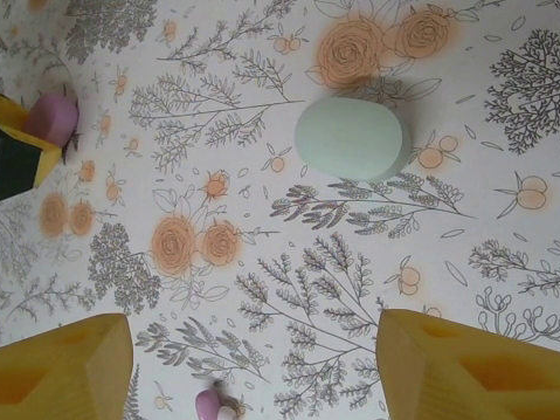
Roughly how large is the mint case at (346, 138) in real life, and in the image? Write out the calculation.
True size: about 6.0 cm
Endpoints: (296, 128), (411, 151)
Apparent size = sqrt((411 - 296)^2 + (151 - 128)^2) = 117 px
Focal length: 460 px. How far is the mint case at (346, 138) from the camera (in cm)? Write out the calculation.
Depth = focal length * true size / apparent size = 460 * 6.0 / 117 = 23.6 cm
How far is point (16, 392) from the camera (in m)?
0.072
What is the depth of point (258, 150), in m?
0.290
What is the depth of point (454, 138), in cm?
22.5
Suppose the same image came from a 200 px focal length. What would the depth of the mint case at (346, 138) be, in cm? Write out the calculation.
Depth = focal length * true size / apparent size = 200 * 6.0 / 117 = 10.3 cm
